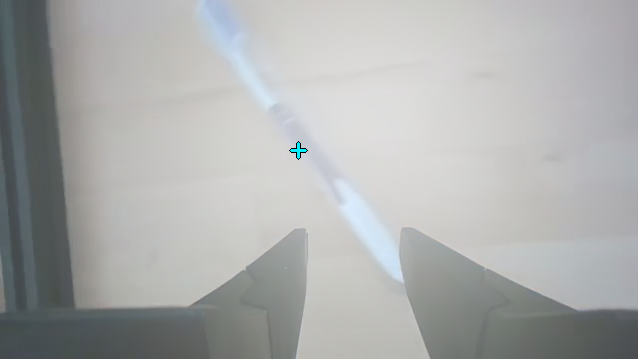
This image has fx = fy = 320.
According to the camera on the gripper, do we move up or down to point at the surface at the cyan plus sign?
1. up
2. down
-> 1.
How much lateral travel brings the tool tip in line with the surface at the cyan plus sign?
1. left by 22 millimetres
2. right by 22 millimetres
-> 1.
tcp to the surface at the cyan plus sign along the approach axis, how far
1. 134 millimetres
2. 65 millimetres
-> 2.
